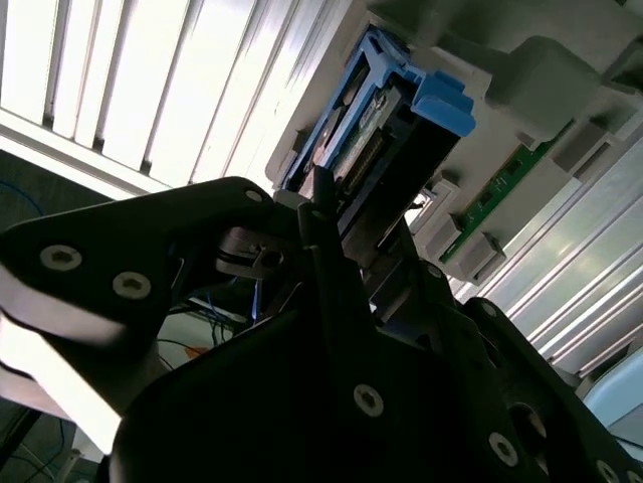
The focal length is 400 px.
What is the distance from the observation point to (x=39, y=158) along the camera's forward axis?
32.4 centimetres

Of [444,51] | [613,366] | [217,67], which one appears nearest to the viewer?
[444,51]

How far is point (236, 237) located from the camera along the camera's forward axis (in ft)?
0.344

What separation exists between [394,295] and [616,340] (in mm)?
388

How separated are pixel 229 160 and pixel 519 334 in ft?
0.846

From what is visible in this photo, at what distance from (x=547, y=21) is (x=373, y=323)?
26.1 cm

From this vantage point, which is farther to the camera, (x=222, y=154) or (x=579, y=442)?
(x=222, y=154)

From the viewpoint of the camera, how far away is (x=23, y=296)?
0.208 ft

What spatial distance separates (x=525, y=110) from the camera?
5.72 inches

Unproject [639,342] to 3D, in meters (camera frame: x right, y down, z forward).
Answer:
(0.297, 0.096, 0.366)

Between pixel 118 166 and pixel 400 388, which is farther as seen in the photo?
pixel 118 166

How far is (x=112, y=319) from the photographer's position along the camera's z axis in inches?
2.50

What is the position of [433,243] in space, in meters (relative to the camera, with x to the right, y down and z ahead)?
(0.093, 0.003, 0.326)

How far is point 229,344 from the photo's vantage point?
73 mm

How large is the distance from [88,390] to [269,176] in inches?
10.29

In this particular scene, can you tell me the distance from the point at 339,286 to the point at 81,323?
0.050 meters

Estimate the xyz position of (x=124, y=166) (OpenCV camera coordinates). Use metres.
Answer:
(-0.161, -0.060, 0.325)

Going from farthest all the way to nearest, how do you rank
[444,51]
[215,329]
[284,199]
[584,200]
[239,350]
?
[215,329]
[584,200]
[444,51]
[284,199]
[239,350]

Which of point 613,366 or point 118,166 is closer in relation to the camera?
point 118,166

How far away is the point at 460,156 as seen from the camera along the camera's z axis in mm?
294

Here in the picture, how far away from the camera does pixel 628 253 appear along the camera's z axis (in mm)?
339

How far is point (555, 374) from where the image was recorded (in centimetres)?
10.2

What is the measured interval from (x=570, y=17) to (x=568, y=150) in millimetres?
86
